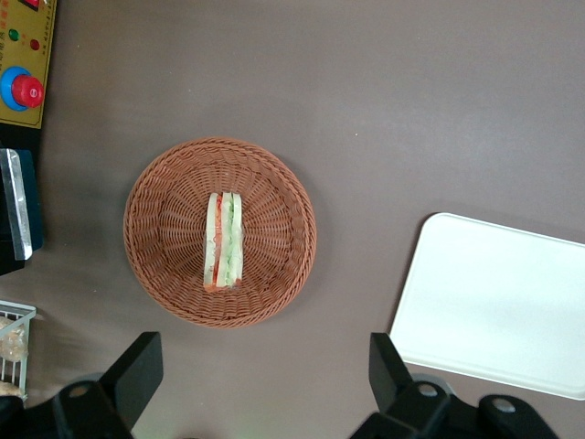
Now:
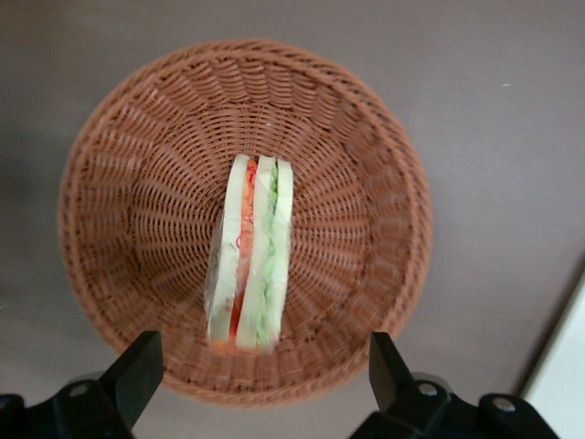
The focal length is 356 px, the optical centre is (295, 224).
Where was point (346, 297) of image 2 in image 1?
[284, 263]
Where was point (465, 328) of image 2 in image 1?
[357, 274]
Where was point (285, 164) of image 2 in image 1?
[237, 195]
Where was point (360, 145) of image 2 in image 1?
[276, 181]
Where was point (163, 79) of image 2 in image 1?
[168, 161]
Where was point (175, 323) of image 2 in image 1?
[190, 288]
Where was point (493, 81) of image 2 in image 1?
[347, 134]
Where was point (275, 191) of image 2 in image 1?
[232, 211]
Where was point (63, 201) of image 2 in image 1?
[125, 229]
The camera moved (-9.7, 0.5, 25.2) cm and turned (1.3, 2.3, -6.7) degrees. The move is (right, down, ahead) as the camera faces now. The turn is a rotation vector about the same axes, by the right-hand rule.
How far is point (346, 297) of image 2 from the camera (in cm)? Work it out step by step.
Match in image 1: (284, 263)
Lens distortion: small
Without the rotation = (284, 263) rotated by (-1.3, -2.3, 6.7) degrees = (265, 269)
Disparity in x = 265 - 346 = -81 px
Pixels from centre = 265 - 295 = -30 px
Depth = (focal length × move right - pixels from centre × move ahead) / disparity = (356 × (-9.7) - (-30) × 25.2) / (-81) = (-3453.2 - (-756)) / (-81) = -2697.2 / (-81) = 33.3 cm
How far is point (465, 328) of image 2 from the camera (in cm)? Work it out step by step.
Match in image 1: (357, 274)
Lens distortion: small
Without the rotation = (357, 274) rotated by (-1.3, -2.3, 6.7) degrees = (336, 288)
Disparity in x = 336 - 465 = -129 px
Pixels from centre = 336 - 295 = 41 px
Depth = (focal length × move right - pixels from centre × move ahead) / disparity = (356 × (-9.7) - 41 × 25.2) / (-129) = (-3453.2 - 1033.2) / (-129) = -4486.4 / (-129) = 34.8 cm
